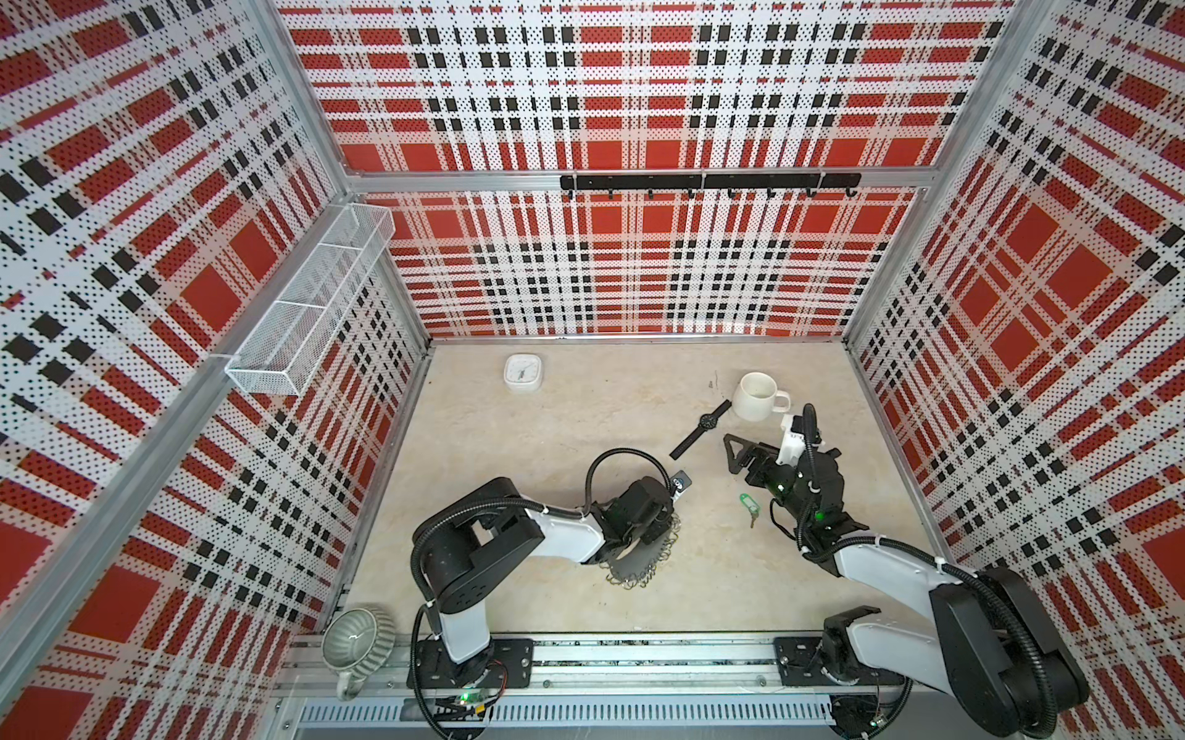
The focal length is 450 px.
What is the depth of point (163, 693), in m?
0.56
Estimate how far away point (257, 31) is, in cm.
72.0
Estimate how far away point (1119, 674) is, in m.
0.61
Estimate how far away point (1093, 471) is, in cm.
63.8
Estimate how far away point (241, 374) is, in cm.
62.8
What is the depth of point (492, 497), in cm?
51.4
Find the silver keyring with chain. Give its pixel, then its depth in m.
(629, 575), 0.838 m
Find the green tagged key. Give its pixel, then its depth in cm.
(750, 504), 93.1 cm
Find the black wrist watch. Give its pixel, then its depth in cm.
(707, 422), 106.5 cm
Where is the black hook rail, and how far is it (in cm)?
(692, 183), 91.6 cm
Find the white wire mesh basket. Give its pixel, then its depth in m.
(274, 359), 0.690 m
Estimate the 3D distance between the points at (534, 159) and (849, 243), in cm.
74.2
